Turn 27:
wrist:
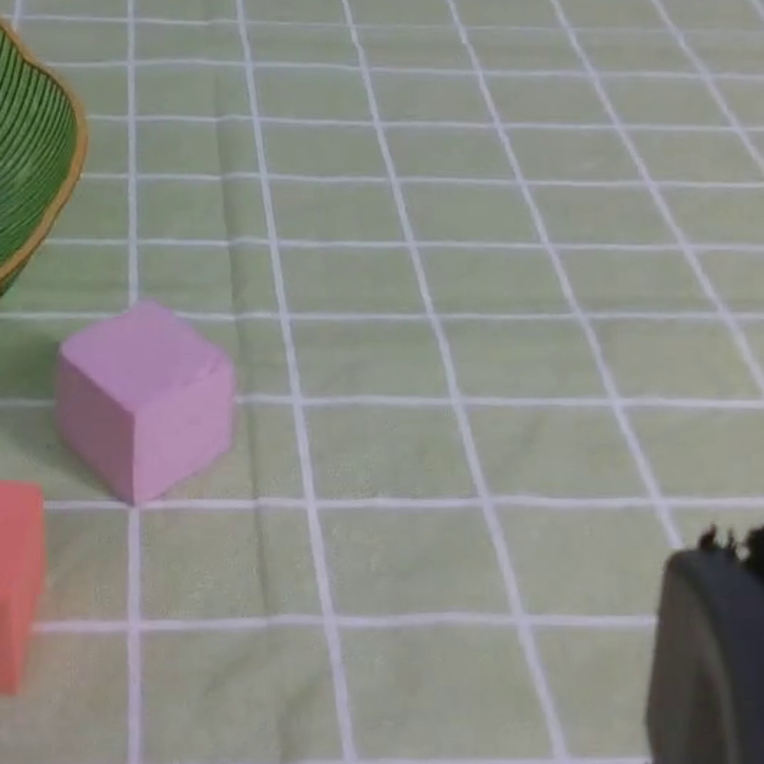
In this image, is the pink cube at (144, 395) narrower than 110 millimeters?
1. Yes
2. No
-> 1
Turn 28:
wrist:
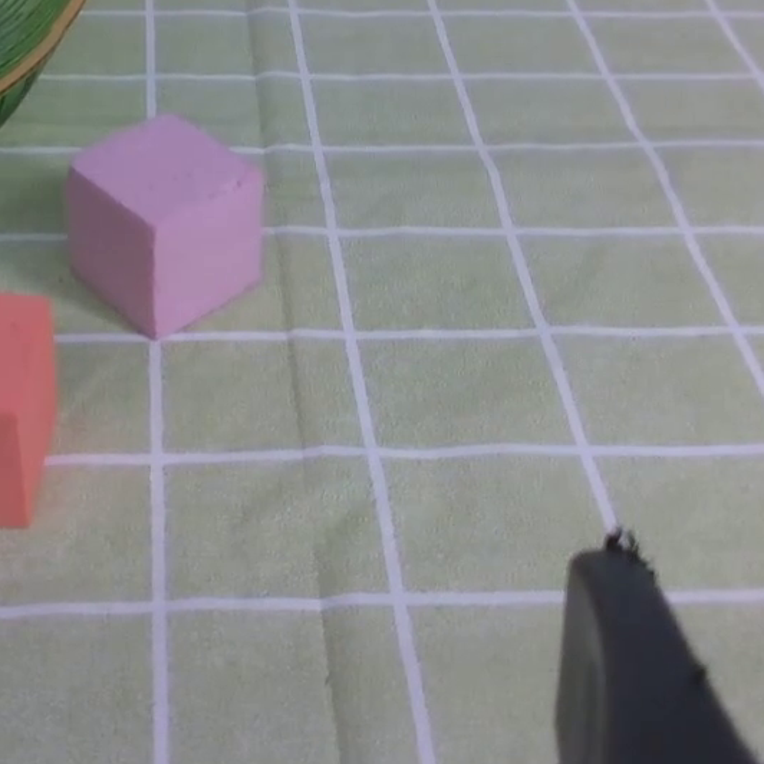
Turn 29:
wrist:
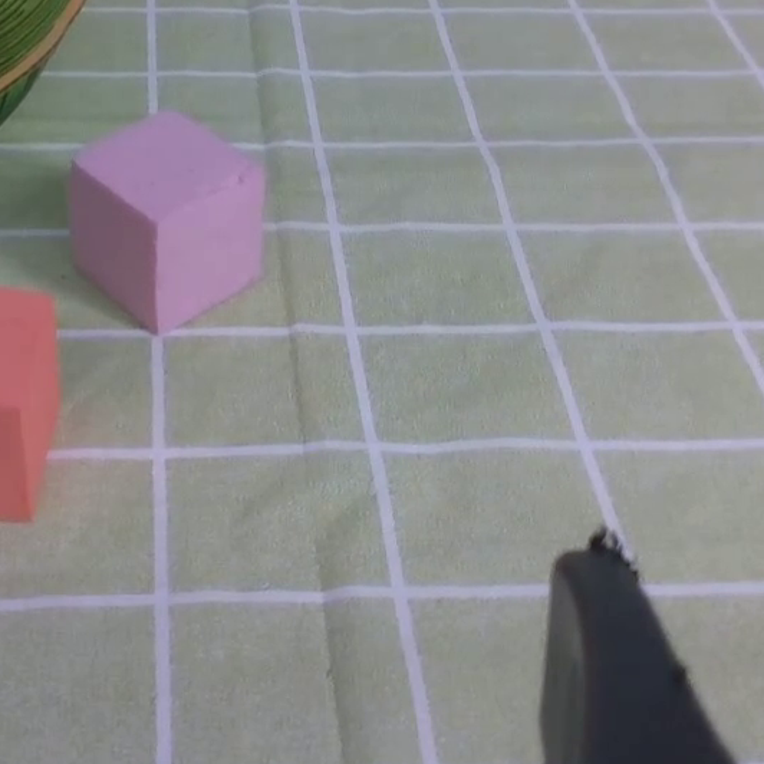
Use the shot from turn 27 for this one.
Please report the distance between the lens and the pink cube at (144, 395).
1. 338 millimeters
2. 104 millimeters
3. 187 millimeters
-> 1
